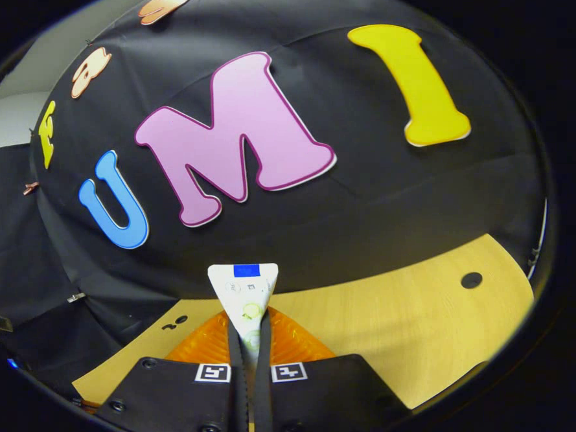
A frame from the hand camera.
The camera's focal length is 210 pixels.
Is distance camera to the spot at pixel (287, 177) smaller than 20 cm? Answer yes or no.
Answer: no
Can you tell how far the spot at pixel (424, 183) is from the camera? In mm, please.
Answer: 338 mm
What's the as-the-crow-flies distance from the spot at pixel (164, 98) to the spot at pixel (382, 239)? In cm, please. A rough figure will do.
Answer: 57 cm
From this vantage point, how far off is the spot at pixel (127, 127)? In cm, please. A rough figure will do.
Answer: 35 cm
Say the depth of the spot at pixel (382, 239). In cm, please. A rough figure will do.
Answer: 41 cm
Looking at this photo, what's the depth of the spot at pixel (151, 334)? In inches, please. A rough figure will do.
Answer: 21 in
